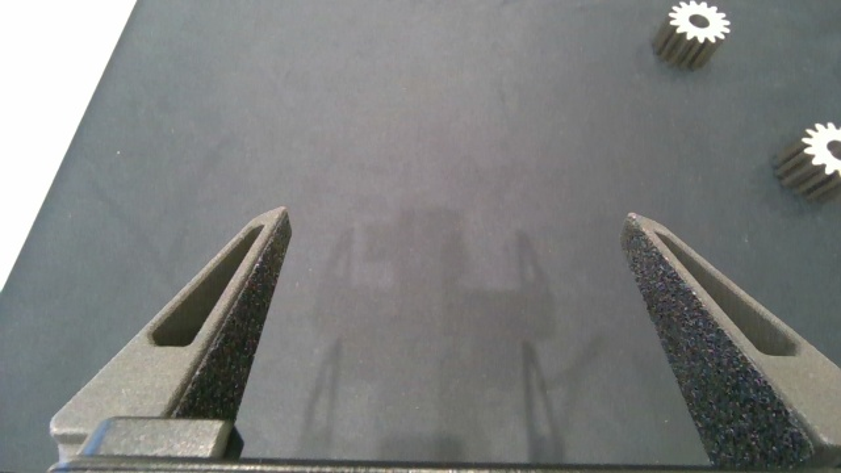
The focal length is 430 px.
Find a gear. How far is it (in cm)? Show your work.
Location: (810, 158)
Endpoints: (808, 130), (808, 199)
Span in the image = 199 - 130 = 69 px
Physical span ≈ 4.4 cm
Distance = focal length * physical span / span in the image = 430 * 4.4 / 69 = 27.4 cm
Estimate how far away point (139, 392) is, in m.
0.07
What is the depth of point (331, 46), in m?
0.33
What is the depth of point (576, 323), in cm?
24.3
